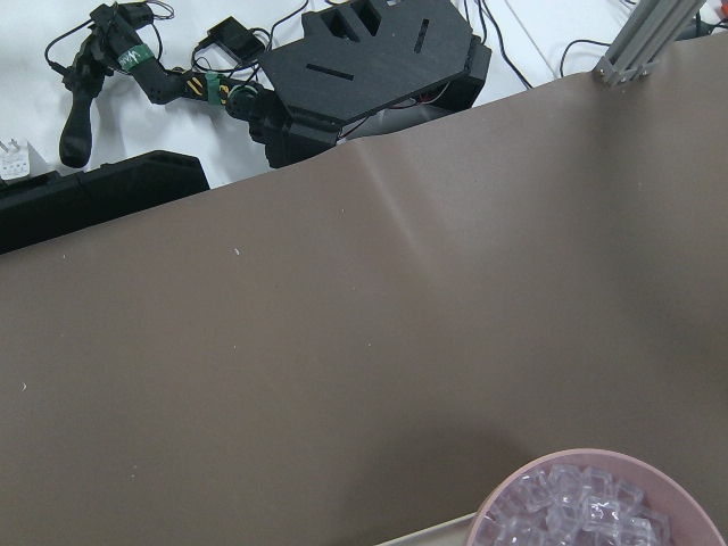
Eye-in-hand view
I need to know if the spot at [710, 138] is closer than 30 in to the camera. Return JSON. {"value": true}
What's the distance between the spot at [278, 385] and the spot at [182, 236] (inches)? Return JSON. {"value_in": 6.9}
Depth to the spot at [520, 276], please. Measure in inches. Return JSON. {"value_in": 21.0}
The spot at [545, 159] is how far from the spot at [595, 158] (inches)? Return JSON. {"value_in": 2.3}
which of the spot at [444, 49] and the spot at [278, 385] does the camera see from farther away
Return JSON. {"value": "spot at [444, 49]"}
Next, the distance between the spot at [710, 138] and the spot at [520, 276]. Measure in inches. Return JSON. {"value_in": 12.0}
